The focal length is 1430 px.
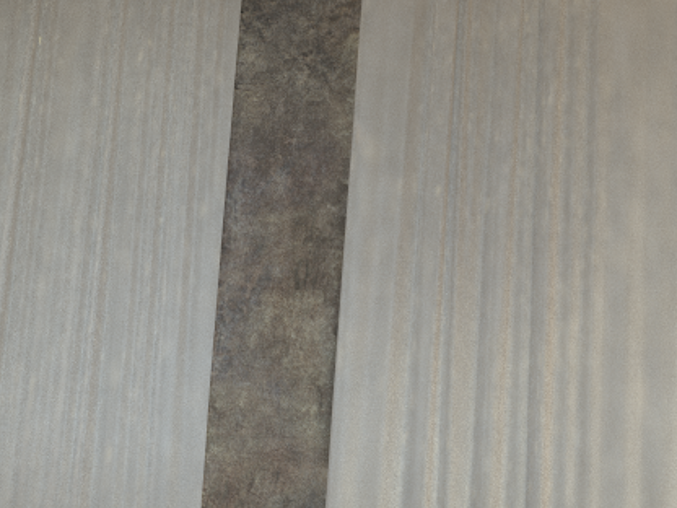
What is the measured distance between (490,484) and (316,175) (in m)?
2.77

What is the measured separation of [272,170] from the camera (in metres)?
11.1

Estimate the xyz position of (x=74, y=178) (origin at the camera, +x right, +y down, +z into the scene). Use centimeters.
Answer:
(-201, -57, 1097)

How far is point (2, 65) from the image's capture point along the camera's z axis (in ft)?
37.1

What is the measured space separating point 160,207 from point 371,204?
5.25 ft

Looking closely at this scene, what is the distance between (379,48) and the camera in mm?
11229

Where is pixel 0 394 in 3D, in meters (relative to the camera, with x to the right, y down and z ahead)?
(-2.48, 1.04, 10.43)

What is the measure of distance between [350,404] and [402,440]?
456 millimetres

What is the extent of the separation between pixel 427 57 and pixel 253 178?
164cm

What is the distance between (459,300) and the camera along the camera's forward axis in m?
10.5

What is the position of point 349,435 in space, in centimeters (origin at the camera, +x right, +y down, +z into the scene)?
(8, 130, 1018)

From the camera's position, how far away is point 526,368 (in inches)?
408

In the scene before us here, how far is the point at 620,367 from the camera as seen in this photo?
1027 centimetres

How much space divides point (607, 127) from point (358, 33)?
2.10 m

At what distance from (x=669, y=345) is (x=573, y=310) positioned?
733 millimetres

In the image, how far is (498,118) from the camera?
36.0ft

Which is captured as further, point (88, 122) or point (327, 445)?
point (88, 122)

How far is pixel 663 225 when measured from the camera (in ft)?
34.9

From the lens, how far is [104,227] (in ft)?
35.4
